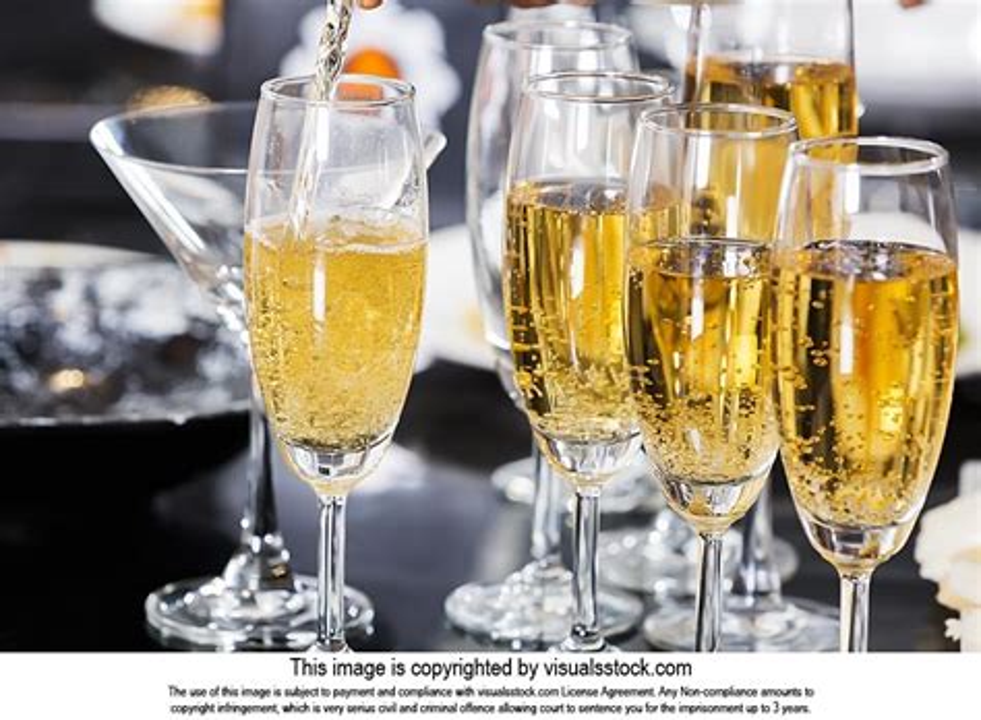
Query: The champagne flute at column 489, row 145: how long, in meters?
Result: 0.210
